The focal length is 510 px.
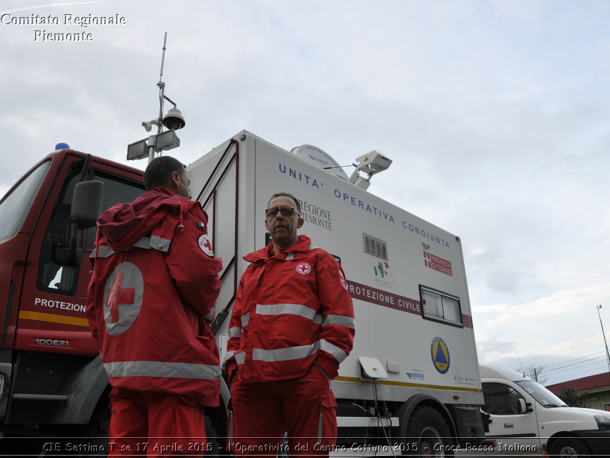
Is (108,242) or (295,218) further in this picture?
(295,218)

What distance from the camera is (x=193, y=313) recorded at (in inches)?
93.4

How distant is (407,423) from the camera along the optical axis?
198 inches

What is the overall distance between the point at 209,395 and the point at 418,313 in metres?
4.02

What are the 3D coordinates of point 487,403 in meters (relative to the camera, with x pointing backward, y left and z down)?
(-10.54, -3.76, 3.58)

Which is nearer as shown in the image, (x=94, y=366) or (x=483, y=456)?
(x=94, y=366)

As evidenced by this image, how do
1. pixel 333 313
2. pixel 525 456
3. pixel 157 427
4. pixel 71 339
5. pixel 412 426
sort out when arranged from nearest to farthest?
1. pixel 157 427
2. pixel 333 313
3. pixel 71 339
4. pixel 412 426
5. pixel 525 456

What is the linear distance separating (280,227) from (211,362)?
111 centimetres

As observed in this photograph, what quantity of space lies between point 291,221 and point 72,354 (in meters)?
1.78

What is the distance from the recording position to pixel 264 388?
279 cm

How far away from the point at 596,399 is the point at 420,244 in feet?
74.6

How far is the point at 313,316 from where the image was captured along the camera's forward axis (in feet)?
9.57

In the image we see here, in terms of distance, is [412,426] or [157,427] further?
[412,426]

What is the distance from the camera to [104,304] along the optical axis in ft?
7.91

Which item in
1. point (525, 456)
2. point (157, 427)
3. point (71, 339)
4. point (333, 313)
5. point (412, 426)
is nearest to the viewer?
point (157, 427)

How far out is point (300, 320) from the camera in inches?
112

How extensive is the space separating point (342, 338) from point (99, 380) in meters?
1.65

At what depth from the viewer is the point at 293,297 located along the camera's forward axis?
9.50 feet

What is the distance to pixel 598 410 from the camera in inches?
375

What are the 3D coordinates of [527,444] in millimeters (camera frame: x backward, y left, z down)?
(-9642, -4173, 4039)

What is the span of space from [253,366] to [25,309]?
1693 mm

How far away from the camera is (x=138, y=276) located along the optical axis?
90.1 inches

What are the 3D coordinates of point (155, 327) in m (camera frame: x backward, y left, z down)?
(-2.18, 0.65, 0.43)
